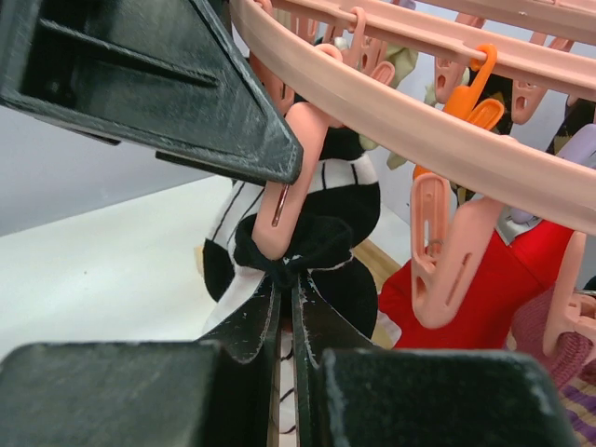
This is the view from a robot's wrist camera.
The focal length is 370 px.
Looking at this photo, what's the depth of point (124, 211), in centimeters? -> 66.2
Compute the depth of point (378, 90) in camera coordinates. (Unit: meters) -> 0.104
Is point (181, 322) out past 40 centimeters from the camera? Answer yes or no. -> Yes
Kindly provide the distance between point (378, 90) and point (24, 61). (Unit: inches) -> 3.7
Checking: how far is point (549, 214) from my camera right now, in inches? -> 3.8
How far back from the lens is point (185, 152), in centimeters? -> 10.4
